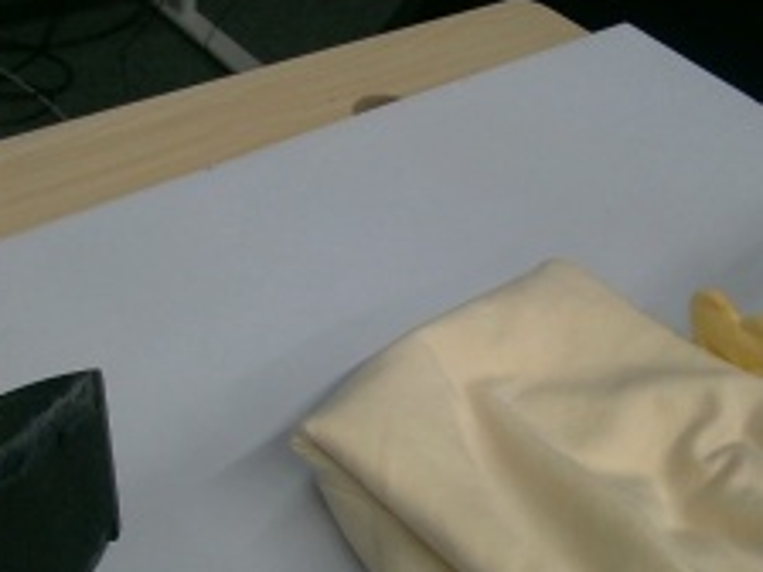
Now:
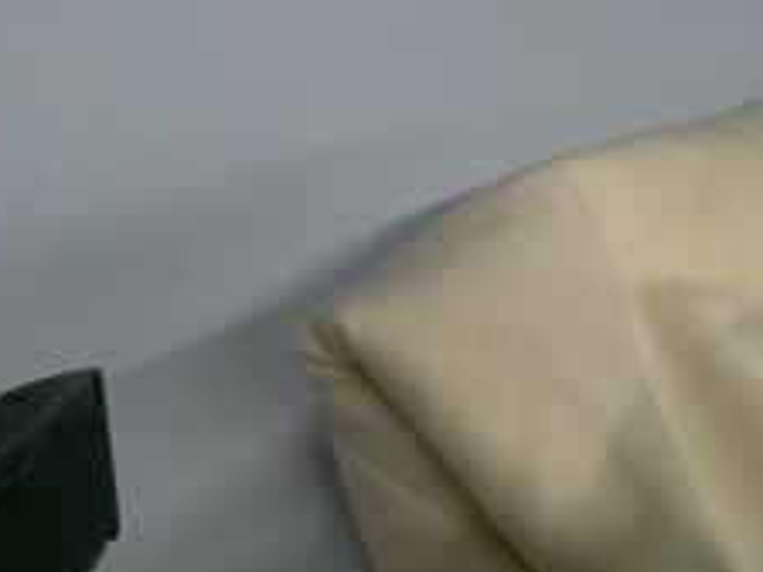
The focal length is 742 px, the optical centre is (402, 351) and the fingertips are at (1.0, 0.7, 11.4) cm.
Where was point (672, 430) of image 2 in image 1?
[472, 453]
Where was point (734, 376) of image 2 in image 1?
[512, 424]
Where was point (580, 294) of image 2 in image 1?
[420, 397]
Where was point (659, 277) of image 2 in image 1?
[476, 377]
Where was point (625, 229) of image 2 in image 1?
[453, 357]
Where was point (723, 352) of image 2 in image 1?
[507, 412]
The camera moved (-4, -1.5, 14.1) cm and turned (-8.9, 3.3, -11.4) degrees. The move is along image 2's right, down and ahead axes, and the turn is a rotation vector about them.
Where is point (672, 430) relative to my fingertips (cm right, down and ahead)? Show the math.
Same point in image 1: (472, 453)
Lens distortion: small
With the camera's turn undone = (472, 453) rotated by (8.9, -3.3, 11.4) degrees = (419, 345)
Shift in x = 419 - 672 = -253 px
Pixels from centre = 419 - 402 = 17 px
Depth = (focal length · move right - pixels from centre · move ahead) / shift = (742 · (-4) - 17 · 14.1) / (-253) = (-2968 - 239.7) / (-253) = -3207.7 / (-253) = 12.7 cm
Right of the camera = (x - centre x) · depth / focal length = (672 - 402) · 12.7 / 742 = 4.6 cm
Down from the camera = (y - centre y) · depth / focal length = (430 - 351) · 12.7 / 742 = 1.4 cm
Offset = (right, down, depth) - fingertips = (4.6, 1.4, 12.7) - (1.0, 0.7, 11.4) = (3.6, 0.7, 1.3) cm
Between the fingers? maybe
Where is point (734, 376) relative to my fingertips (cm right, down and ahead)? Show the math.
Same point in image 1: (512, 424)
Lens distortion: small
With the camera's turn undone = (512, 424) rotated by (8.9, -3.3, 11.4) degrees = (463, 325)
Shift in x = 463 - 734 = -271 px
Pixels from centre = 463 - 402 = 61 px
Depth = (focal length · move right - pixels from centre · move ahead) / shift = (742 · (-4) - 61 · 14.1) / (-271) = (-2968 - 860.1) / (-271) = -3828.1 / (-271) = 14.1 cm
Right of the camera = (x - centre x) · depth / focal length = (734 - 402) · 14.1 / 742 = 6.3 cm
Down from the camera = (y - centre y) · depth / focal length = (376 - 351) · 14.1 / 742 = 0.5 cm
Offset = (right, down, depth) - fingertips = (6.3, 0.5, 14.1) - (1.0, 0.7, 11.4) = (5.3, -0.2, 2.7) cm
Between the fingers? no
